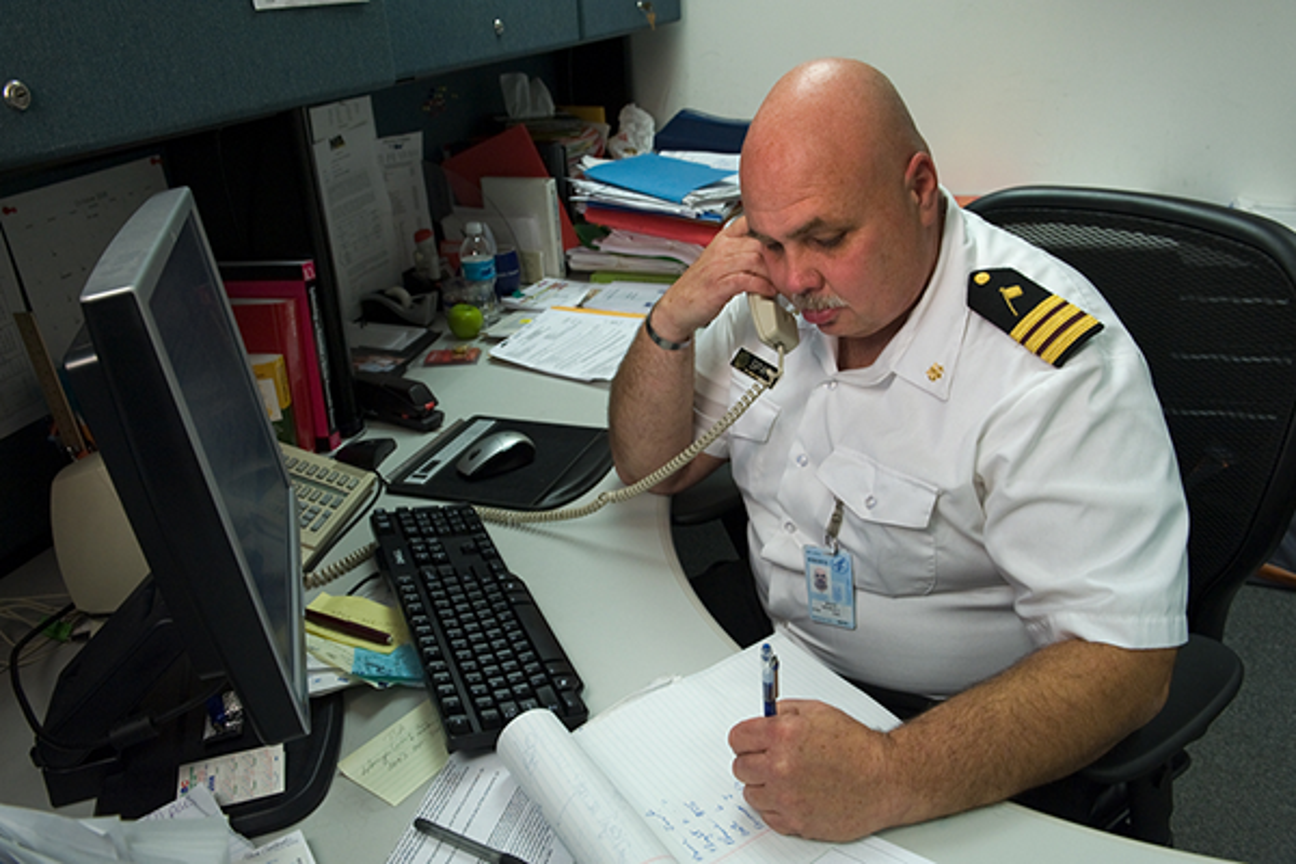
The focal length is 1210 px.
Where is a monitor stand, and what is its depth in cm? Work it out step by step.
Position in the image: (156, 759)
Opposite edges: (55, 690), (331, 783)
Apparent size = √((331 - 55)² + (783 - 690)²) = 291 px
Real size ≈ 21.9 cm
Distance = focal length × real size / apparent size = 1210 × 21.9 / 291 = 91.1 cm
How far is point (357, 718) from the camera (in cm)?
97.6
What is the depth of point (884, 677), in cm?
111.8
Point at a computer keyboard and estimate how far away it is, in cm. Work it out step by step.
Position in the image: (471, 625)
Opposite edges: (402, 508), (567, 726)
Apparent size = √((567 - 402)² + (726 - 508)²) = 273 px
Real size ≈ 23.0 cm
Distance = focal length × real size / apparent size = 1210 × 23.0 / 273 = 101.9 cm
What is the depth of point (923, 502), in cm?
104.8
